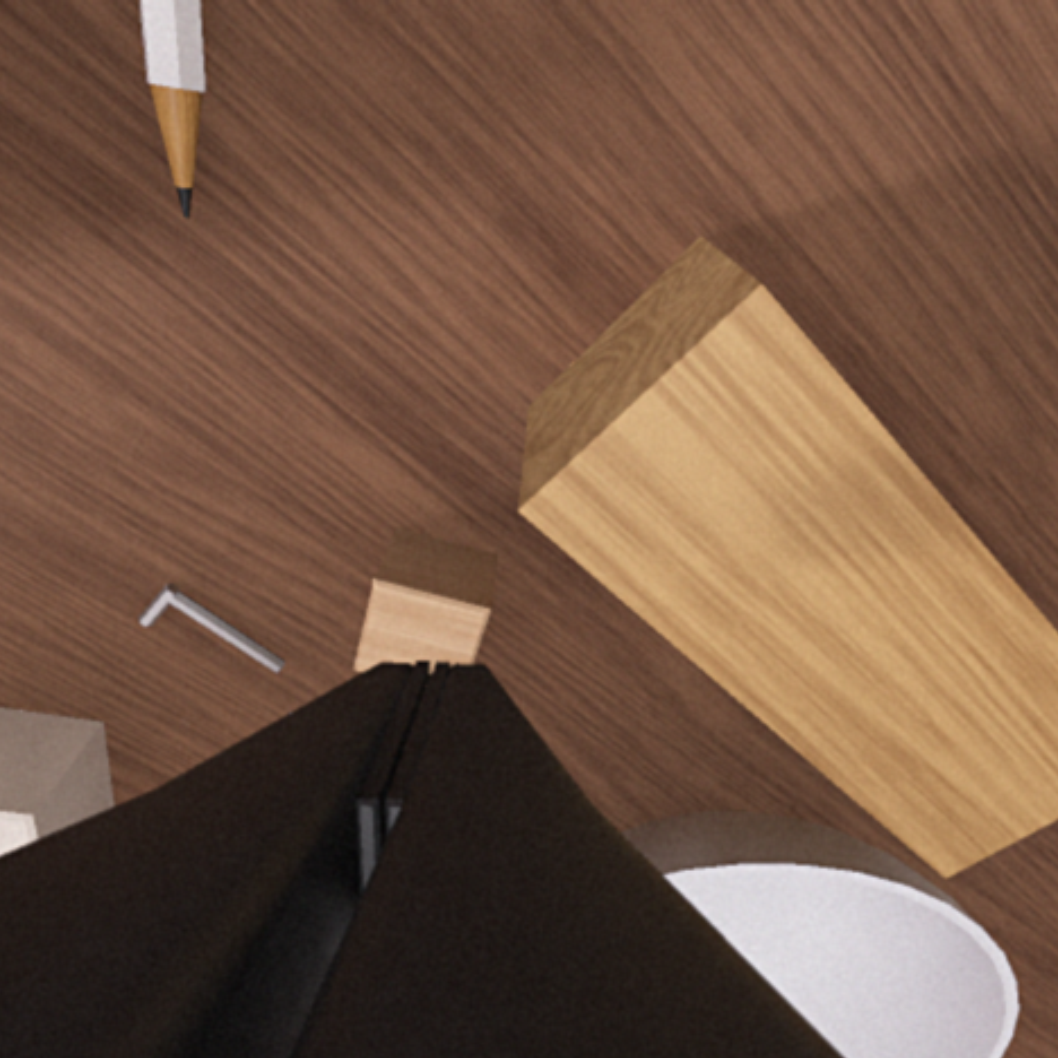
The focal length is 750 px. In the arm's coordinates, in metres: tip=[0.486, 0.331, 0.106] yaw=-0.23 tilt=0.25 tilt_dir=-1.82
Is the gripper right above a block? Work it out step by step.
Block: at (428, 602)
Where the gripper would land: (482, 480)
Error right in the image: about -0.009 m
Error up in the image: about -0.017 m
Image right, in the arm's axes = (cos(yaw), sin(yaw)) = (cos(-0.23), sin(-0.23)) = (0.974, -0.228)
Image up, in the arm's axes = (-sin(yaw), cos(yaw)) = (0.228, 0.974)
Move = error right * image right + error up * image up = -0.009 * (0.974, -0.228) + (-0.017) * (0.228, 0.974) = (-0.013, -0.015) m
Goal = tip + move = (0.486, 0.331) + (-0.013, -0.015) = (0.473, 0.316) m
Distance to move = sqrt((-0.013)^2 + (-0.015)^2) = 0.01985 m
Lined up (within 0.02 m)? 0.01985 < 0.02, so yes
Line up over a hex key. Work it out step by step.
Hex key: at (211, 622)
Where the gripper would land: (482, 480)
Error right in the image: about -0.070 m
Error up in the image: about -0.039 m
Image right, in the arm's axes = (cos(yaw), sin(yaw)) = (cos(-0.23), sin(-0.23)) = (0.974, -0.228)
Image up, in the arm's axes = (-sin(yaw), cos(yaw)) = (0.228, 0.974)
Move = error right * image right + error up * image up = -0.070 * (0.974, -0.228) + (-0.039) * (0.228, 0.974) = (-0.077, -0.022) m
Goal = tip + move = (0.486, 0.331) + (-0.077, -0.022) = (0.409, 0.309) m
Distance to move = sqrt((-0.077)^2 + (-0.022)^2) = 0.080 m
Lined up before the move (within 0.02 m)? 0.080 >= 0.02, so no
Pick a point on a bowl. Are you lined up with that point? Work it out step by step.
Bowl: at (846, 941)
Where the gripper would land: (482, 480)
Error right in the image: about 0.115 m
Error up in the image: about -0.157 m
Image right, in the arm's axes = (cos(yaw), sin(yaw)) = (cos(-0.23), sin(-0.23)) = (0.974, -0.228)
Image up, in the arm's axes = (-sin(yaw), cos(yaw)) = (0.228, 0.974)
Move = error right * image right + error up * image up = 0.115 * (0.974, -0.228) + (-0.157) * (0.228, 0.974) = (0.076, -0.179) m
Goal = tip + move = (0.486, 0.331) + (0.076, -0.179) = (0.562, 0.152) m
Distance to move = sqrt(0.076^2 + (-0.179)^2) = 0.194 m
Lined up (within 0.02 m)? 0.194 >= 0.02, so no
